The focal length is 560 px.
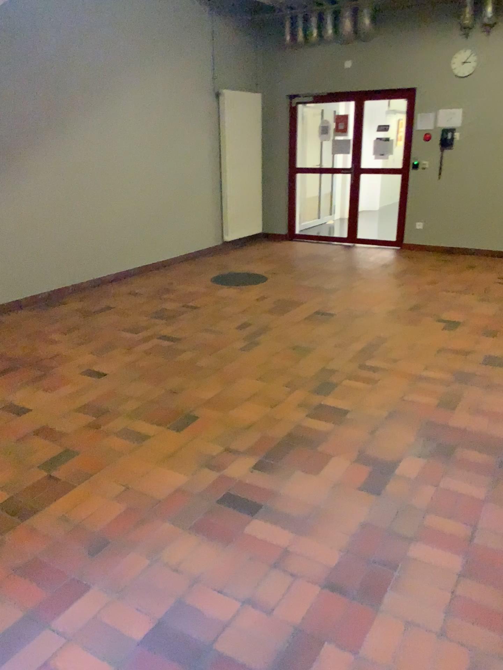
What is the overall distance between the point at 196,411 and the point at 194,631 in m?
1.57

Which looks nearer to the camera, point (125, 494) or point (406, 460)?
point (125, 494)

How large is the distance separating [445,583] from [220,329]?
118 inches

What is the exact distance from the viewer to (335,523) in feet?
7.56

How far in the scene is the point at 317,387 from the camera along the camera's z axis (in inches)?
141

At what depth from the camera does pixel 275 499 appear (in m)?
2.46

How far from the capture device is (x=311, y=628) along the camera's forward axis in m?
1.80

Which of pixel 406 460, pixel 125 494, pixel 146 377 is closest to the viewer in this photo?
pixel 125 494

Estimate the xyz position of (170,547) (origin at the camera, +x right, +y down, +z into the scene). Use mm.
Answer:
(-313, 858, 2170)

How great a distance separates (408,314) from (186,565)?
3499 mm

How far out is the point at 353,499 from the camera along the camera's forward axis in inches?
96.7

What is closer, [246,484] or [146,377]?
[246,484]

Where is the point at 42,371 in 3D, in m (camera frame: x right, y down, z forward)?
(-1.46, 0.31, 3.88)

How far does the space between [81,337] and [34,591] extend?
2774 millimetres

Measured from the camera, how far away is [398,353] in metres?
4.12

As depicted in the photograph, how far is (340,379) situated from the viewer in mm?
3695

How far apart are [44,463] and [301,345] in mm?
2159

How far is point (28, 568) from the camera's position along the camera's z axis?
2072mm

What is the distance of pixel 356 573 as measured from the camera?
6.66ft

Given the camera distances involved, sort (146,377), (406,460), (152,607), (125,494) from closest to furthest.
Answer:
(152,607), (125,494), (406,460), (146,377)

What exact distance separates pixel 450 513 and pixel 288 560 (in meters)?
0.75

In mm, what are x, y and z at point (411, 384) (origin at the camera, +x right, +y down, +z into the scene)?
(1045, 371, 3609)
